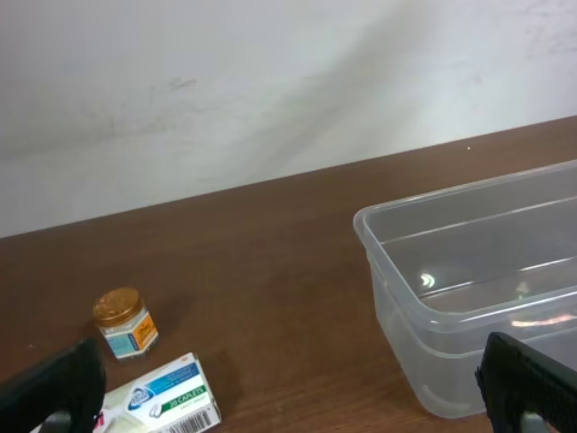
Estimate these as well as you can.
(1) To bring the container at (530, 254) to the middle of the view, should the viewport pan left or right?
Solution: right
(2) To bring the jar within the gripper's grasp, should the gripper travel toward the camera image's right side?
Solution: no
